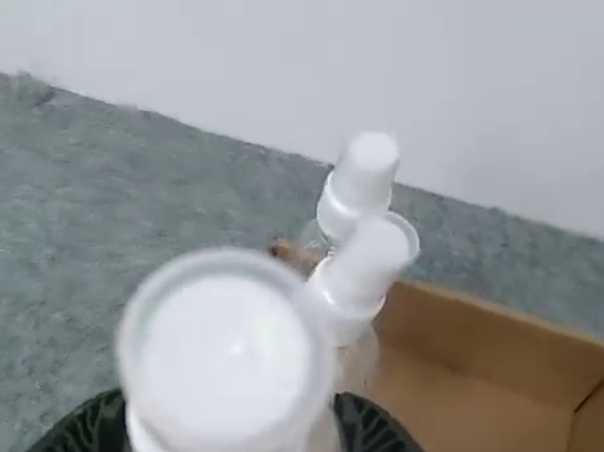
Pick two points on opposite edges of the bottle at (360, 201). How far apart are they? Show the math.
True span ≈ 2.2 cm
Opposite edges: (324, 183), (383, 213)
Span in the image = √((383 - 324)² + (213 - 183)²) = 66 px
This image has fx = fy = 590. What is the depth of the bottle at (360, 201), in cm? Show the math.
Depth = focal length · true span / span in the image = 590 · 2.2 / 66 = 19.7 cm
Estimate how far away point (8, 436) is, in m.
0.293
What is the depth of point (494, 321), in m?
0.260
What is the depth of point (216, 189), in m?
0.395
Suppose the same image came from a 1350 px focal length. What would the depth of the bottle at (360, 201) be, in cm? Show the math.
Depth = focal length · true span / span in the image = 1350 · 2.2 / 66 = 45.0 cm
